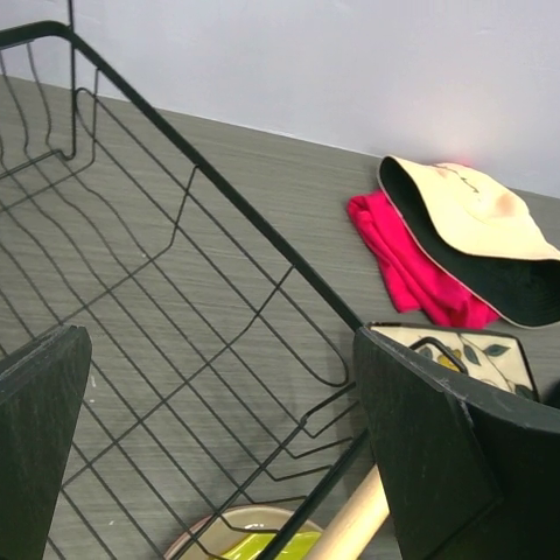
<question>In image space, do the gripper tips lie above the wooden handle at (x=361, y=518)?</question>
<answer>yes</answer>
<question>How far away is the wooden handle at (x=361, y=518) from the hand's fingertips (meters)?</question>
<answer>0.137</answer>
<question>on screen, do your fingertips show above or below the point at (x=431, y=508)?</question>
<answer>above</answer>
